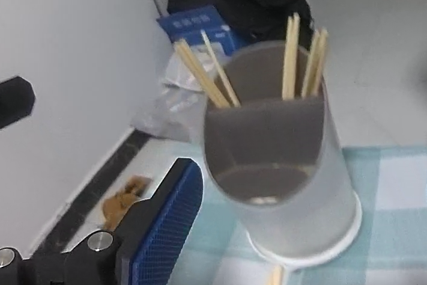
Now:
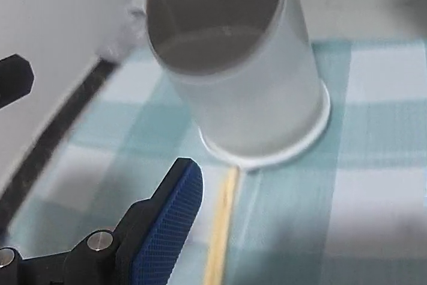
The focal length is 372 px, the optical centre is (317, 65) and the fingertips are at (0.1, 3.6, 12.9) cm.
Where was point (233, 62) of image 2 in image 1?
[282, 195]
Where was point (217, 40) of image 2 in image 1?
[267, 172]
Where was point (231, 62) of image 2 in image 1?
[281, 195]
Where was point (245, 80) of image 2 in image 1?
[292, 206]
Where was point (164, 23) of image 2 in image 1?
[221, 155]
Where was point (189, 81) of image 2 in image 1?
[243, 206]
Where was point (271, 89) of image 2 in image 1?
[314, 211]
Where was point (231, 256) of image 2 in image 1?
out of view
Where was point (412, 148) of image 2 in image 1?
out of view
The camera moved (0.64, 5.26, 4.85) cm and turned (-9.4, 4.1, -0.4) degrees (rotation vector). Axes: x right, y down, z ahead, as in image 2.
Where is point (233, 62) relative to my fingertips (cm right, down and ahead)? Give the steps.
In image 1: (282, 195)
Lens distortion: too large to triangulate
Estimated depth ≈ 21.7 cm
Right of the camera = (x − centre x) × depth / focal length = (233 − 317) × 21.7 / 372 = -4.9 cm
Down from the camera = (y − centre y) × depth / focal length = (62 − 65) × 21.7 / 372 = -0.2 cm
From the fingertips = (right, down, depth) − fingertips = (-4.9, -0.2, 21.7) − (0.1, 3.6, 12.9) = (-5.0, -3.8, 8.8) cm
Between the fingers? no
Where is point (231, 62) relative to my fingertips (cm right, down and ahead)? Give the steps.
In image 1: (281, 195)
Lens distortion: too large to triangulate
Estimated depth ≈ 21.7 cm
Right of the camera = (x − centre x) × depth / focal length = (231 − 317) × 21.7 / 372 = -5.0 cm
Down from the camera = (y − centre y) × depth / focal length = (62 − 65) × 21.7 / 372 = -0.2 cm
From the fingertips = (right, down, depth) − fingertips = (-5.0, -0.2, 21.7) − (0.1, 3.6, 12.9) = (-5.1, -3.8, 8.8) cm
Between the fingers? no
